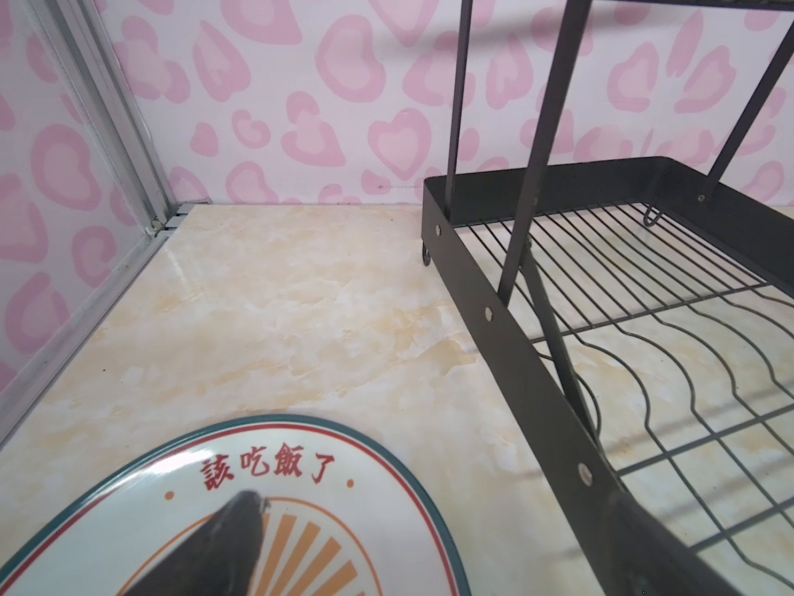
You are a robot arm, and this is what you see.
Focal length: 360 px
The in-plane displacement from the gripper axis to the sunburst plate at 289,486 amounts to 7.5 cm left and 7.7 cm down.
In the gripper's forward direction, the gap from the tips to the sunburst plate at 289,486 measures 6.7 cm.
